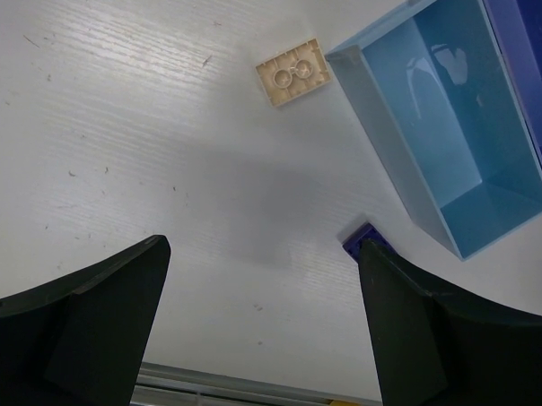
The surface at column 429, row 108 is at a depth of 27.8 centimeters.
The distance between the lens and the surface at column 215, row 159 is 27.4 centimeters.
The camera's distance to the surface at column 362, row 133 comes out to 28.0 centimeters.
Judging by eye, the surface at column 483, row 176 is 29.8 centimeters from the camera.
Seen from the camera, the surface at column 201, row 262 lies further off than the surface at column 212, row 62 by about 4.8 centimeters.
The surface at column 486, row 303 appears at a camera distance of 8.0 centimeters.
The surface at column 486, row 303 lies at a distance from the surface at column 429, row 108 of about 23.4 centimeters.
